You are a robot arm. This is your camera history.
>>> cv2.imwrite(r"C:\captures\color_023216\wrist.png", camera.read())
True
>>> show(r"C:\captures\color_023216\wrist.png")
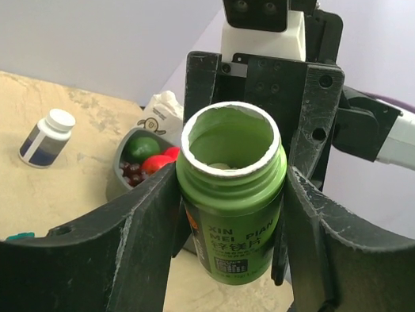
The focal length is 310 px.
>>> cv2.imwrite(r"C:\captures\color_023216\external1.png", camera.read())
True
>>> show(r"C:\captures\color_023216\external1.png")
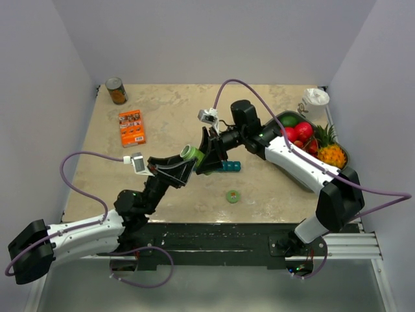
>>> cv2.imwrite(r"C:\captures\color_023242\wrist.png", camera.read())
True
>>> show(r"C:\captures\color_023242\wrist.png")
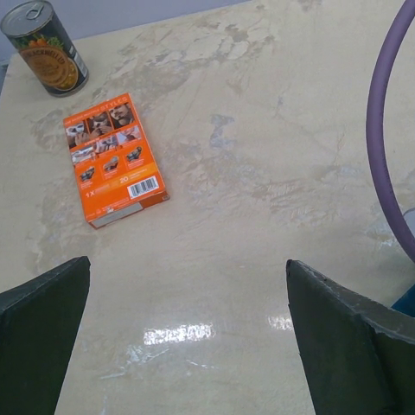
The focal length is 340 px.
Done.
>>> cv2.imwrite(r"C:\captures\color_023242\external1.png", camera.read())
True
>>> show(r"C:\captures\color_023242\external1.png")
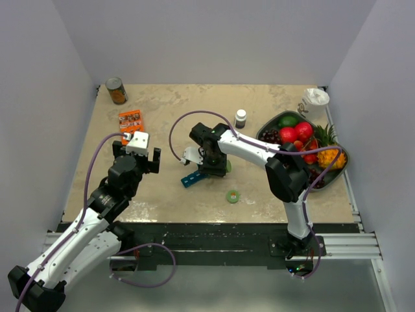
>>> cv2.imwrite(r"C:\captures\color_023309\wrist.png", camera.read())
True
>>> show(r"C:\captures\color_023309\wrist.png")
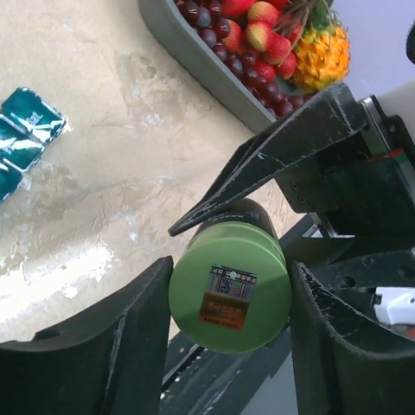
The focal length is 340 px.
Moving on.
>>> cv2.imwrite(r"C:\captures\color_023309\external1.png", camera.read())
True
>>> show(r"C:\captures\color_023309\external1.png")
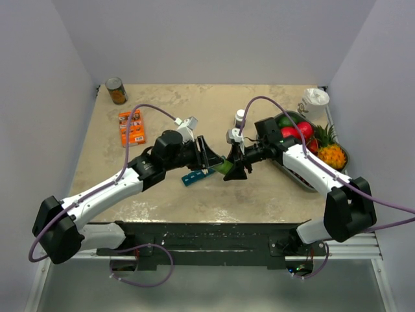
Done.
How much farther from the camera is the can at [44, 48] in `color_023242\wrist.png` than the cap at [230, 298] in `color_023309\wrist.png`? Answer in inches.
12.6
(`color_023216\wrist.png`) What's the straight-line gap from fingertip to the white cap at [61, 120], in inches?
16.8
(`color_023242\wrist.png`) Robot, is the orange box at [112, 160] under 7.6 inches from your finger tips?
No.
